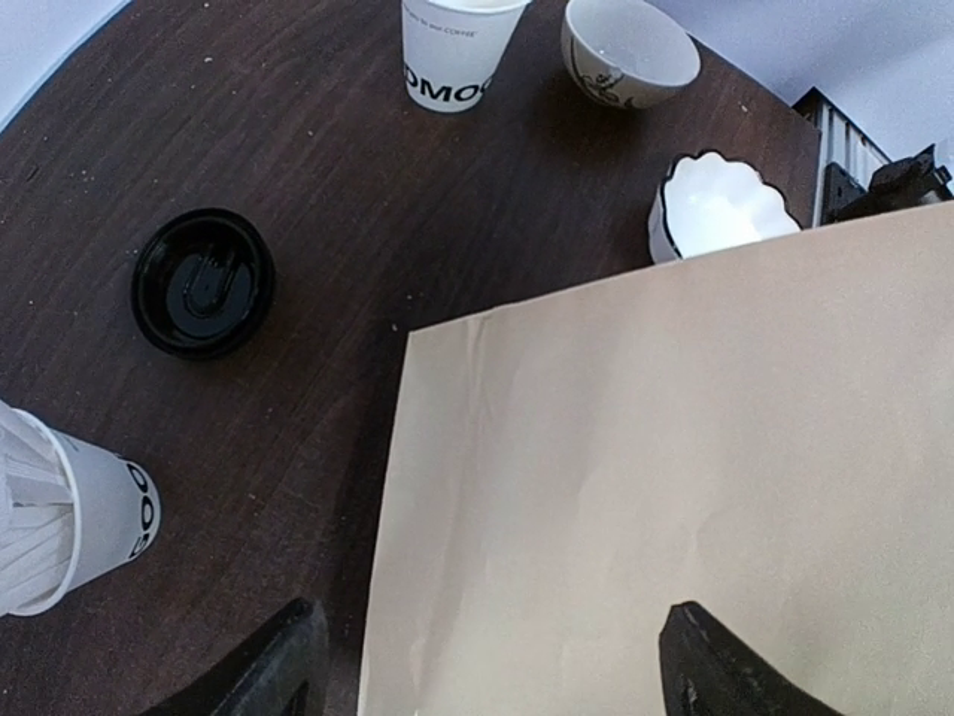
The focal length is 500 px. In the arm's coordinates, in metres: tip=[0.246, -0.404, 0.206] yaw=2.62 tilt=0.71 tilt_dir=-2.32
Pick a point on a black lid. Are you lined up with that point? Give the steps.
Black lid: at (203, 279)
Going straight down, the gripper lands at: (431, 550)
Offset right in the picture ~ -0.147 m
Offset up in the picture ~ 0.150 m
Picture right, in the arm's axes = (cos(yaw), sin(yaw)) = (cos(2.62), sin(2.62)) = (-0.867, 0.498)
Picture up, in the arm's axes = (-sin(yaw), cos(yaw)) = (-0.498, -0.867)
Move = offset right * picture right + offset up * picture up = -0.147 * (-0.867, 0.498) + 0.150 * (-0.498, -0.867) = (0.053, -0.203) m
Goal = tip + move = (0.246, -0.404) + (0.053, -0.203) = (0.299, -0.607) m
Length of the move = sqrt(0.053**2 + (-0.203)**2) = 0.210 m
Lined up (within 0.02 m)? 0.210 >= 0.02, so no
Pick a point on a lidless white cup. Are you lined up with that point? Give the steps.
Lidless white cup: at (455, 38)
Going straight down, the gripper lands at: (431, 550)
Offset right in the picture ~ -0.007 m, after correcting for the viewing angle (in raw pixels, the point is right of the landing spot)
Offset up in the picture ~ 0.293 m
Picture right, in the arm's axes = (cos(yaw), sin(yaw)) = (cos(2.62), sin(2.62)) = (-0.867, 0.498)
Picture up, in the arm's axes = (-sin(yaw), cos(yaw)) = (-0.498, -0.867)
Move = offset right * picture right + offset up * picture up = -0.007 * (-0.867, 0.498) + 0.293 * (-0.498, -0.867) = (-0.140, -0.258) m
Goal = tip + move = (0.246, -0.404) + (-0.140, -0.258) = (0.106, -0.662) m
Length of the move = sqrt((-0.140)**2 + (-0.258)**2) = 0.294 m
Lined up (within 0.02 m)? 0.294 >= 0.02, so no
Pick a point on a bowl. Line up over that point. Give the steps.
Bowl: at (631, 55)
Going straight down, the gripper lands at: (431, 550)
Offset right in the picture ~ 0.150 m
Offset up in the picture ~ 0.388 m
Picture right, in the arm's axes = (cos(yaw), sin(yaw)) = (cos(2.62), sin(2.62)) = (-0.867, 0.498)
Picture up, in the arm's axes = (-sin(yaw), cos(yaw)) = (-0.498, -0.867)
Move = offset right * picture right + offset up * picture up = 0.150 * (-0.867, 0.498) + 0.388 * (-0.498, -0.867) = (-0.323, -0.262) m
Goal = tip + move = (0.246, -0.404) + (-0.323, -0.262) = (-0.077, -0.666) m
Length of the move = sqrt((-0.323)**2 + (-0.262)**2) = 0.416 m
Lined up already (within 0.02 m)? 0.416 >= 0.02, so no
